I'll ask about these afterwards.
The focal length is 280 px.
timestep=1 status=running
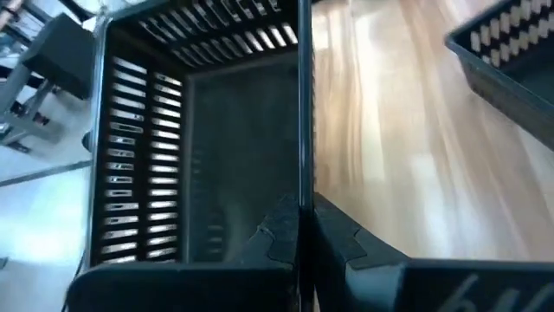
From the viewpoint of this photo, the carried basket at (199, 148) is 0.197 m away.
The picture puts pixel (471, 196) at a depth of 0.178 m.
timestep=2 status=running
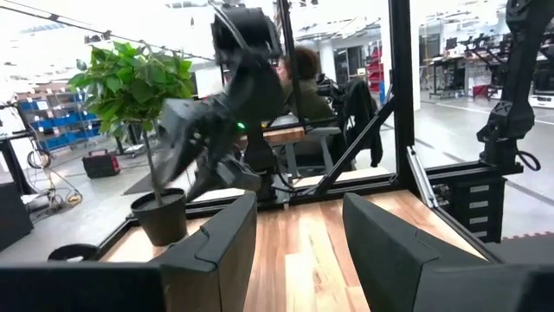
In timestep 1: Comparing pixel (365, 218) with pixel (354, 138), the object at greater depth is pixel (354, 138).
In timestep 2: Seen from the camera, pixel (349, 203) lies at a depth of 0.096 m.
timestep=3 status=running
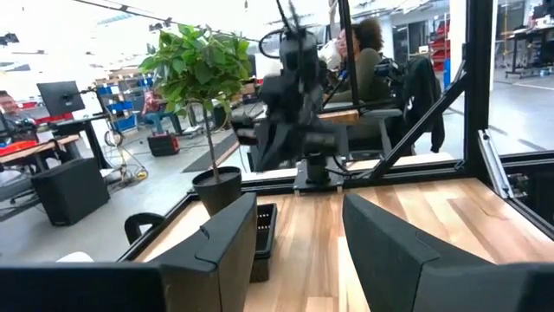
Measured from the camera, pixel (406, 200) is 0.600 m away.
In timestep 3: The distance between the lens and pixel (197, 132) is 5.532 m.
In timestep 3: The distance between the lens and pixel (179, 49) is 0.516 m.
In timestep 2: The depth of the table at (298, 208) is 0.704 m.
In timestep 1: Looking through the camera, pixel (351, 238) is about 0.069 m away.
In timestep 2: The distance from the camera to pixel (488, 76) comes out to 4.873 m.
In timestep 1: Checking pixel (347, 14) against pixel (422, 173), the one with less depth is pixel (422, 173).
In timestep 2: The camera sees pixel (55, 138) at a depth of 4.628 m.
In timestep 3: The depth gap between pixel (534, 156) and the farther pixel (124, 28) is 4.244 m.
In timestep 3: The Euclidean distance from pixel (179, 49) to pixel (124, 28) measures 5.460 m.
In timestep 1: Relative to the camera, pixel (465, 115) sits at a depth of 0.201 m.
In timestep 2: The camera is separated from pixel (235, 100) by 0.350 m.
